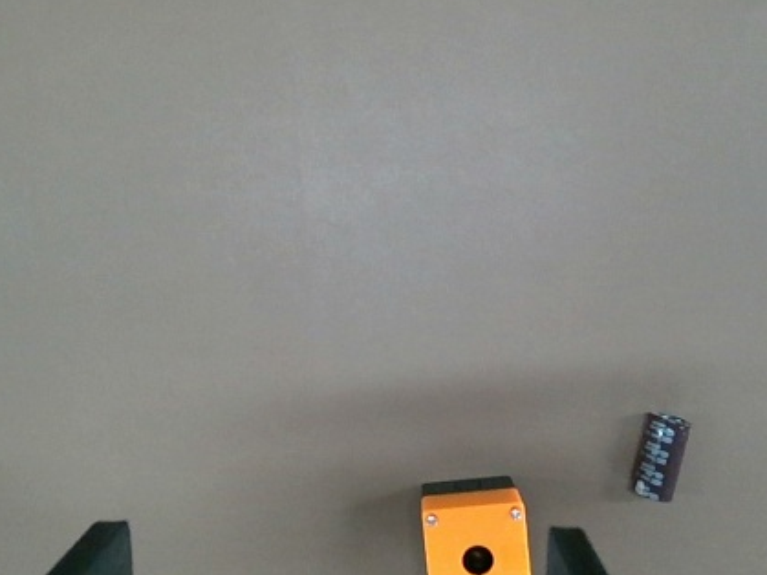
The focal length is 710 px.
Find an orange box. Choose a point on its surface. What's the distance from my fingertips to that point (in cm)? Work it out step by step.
Where the fingertips would meet: at (346, 544), depth ≈ 16.4 cm
Orange box: at (471, 517), depth ≈ 49.7 cm
Forward = object depth - fingertip depth = 49.7 - 16.4 = 33.3 cm
Right of the fingertips ≈ 6.6 cm
Down from the fingertips ≈ 10.2 cm
Straight-line distance = √(forward² + right² + down²) = √(33.3² + 6.6² + 10.2²) = 35.4 cm
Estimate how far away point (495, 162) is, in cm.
54.3
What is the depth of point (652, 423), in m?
0.53
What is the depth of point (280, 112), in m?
0.55
